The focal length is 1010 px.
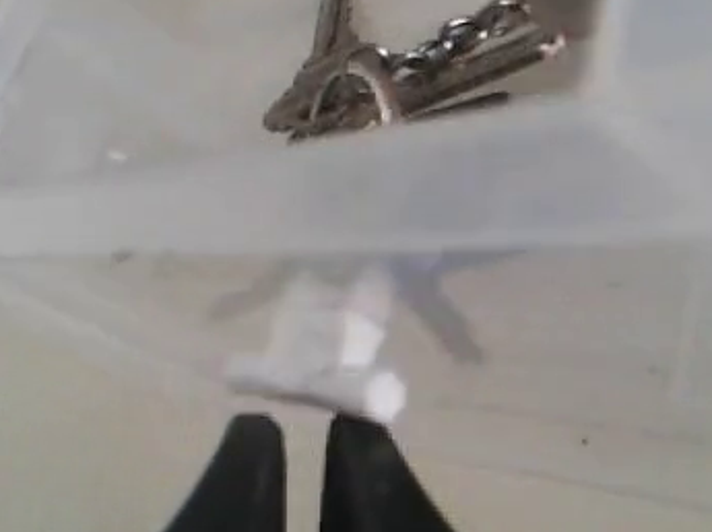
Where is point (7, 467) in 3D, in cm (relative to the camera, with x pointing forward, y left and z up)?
(60.3, 20.7, -11.9)

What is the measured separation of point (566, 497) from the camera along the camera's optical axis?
0.318 m

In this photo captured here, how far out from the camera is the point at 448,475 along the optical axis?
35.5 cm

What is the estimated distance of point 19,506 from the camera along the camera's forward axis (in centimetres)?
56.9

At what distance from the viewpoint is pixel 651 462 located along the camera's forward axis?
11.97 inches

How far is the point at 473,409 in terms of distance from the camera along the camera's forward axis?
0.360 metres

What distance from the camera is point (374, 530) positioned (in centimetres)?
9.1

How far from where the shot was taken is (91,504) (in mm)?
514

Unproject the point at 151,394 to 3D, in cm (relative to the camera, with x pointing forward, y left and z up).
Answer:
(52.3, 10.5, -6.6)

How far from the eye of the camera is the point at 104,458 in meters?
0.526

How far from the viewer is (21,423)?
2.024ft

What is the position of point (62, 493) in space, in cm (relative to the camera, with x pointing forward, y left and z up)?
(53.9, 15.5, -12.0)
